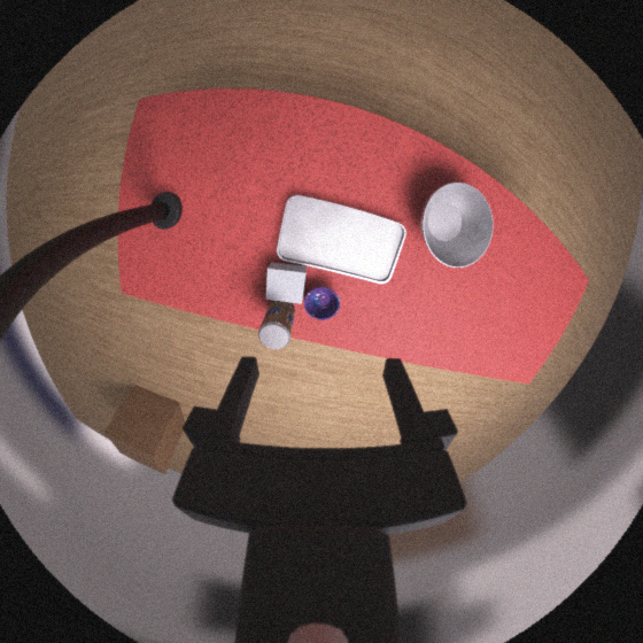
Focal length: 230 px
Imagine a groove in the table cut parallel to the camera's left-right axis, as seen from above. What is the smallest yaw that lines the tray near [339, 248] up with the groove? about 14 deg
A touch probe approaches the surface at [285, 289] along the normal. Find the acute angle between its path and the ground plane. about 90 deg
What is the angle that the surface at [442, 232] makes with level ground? about 0 deg
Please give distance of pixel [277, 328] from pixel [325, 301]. about 0.150 metres
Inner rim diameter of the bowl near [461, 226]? about 0.176 metres
